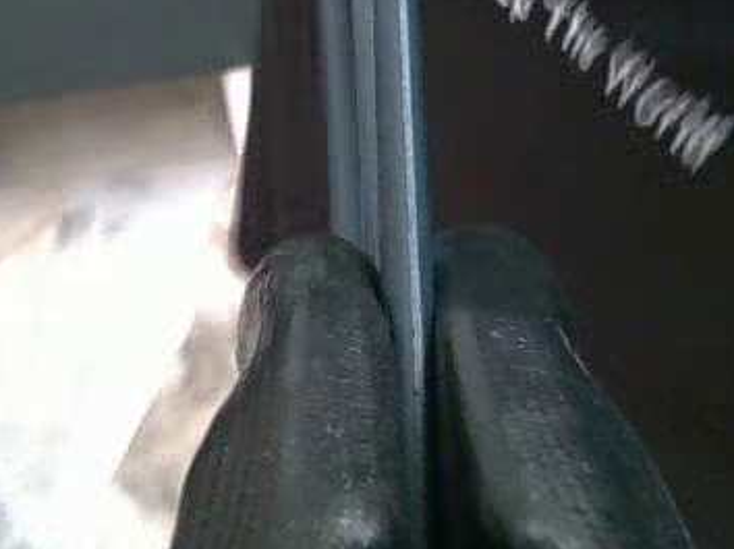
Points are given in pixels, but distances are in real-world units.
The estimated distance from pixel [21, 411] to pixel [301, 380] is 99.5 centimeters.
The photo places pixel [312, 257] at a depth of 8.0 centimeters.
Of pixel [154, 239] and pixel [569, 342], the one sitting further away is pixel [154, 239].
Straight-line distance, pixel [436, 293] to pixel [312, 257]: 1.2 centimeters.
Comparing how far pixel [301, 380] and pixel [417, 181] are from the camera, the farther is pixel [417, 181].
